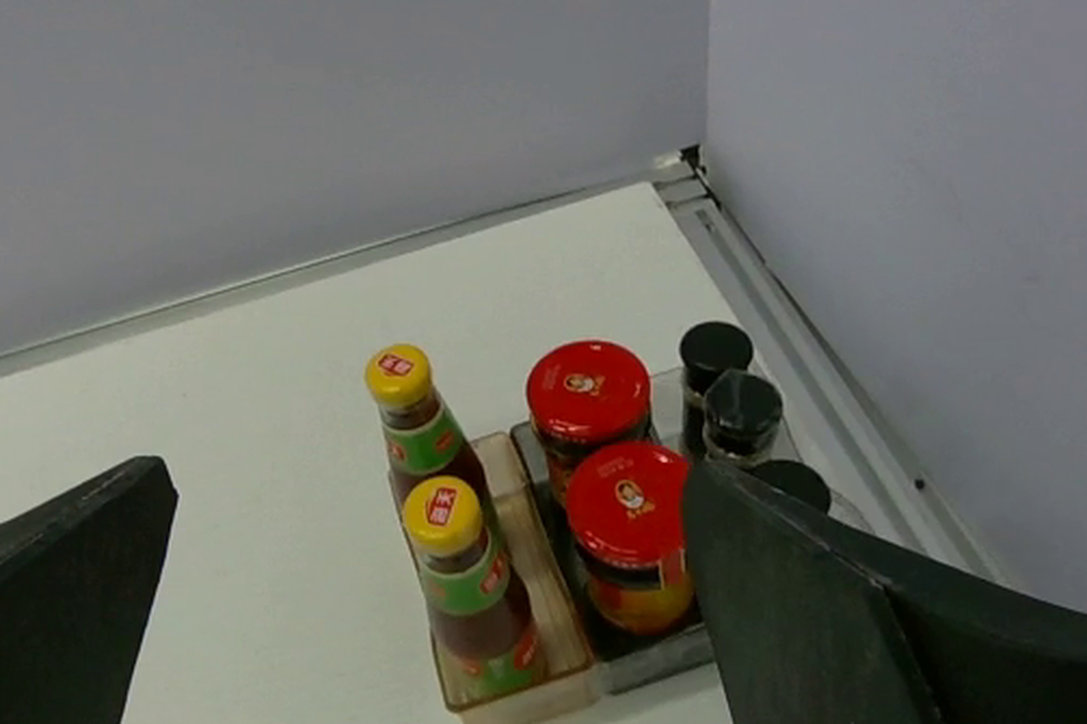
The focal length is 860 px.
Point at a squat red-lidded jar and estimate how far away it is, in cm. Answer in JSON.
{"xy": [588, 390], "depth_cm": 44.9}
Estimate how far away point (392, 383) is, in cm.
41.2
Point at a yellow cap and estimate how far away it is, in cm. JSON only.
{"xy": [444, 519], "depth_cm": 35.6}
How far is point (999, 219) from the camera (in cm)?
42.3
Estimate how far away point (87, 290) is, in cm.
78.5
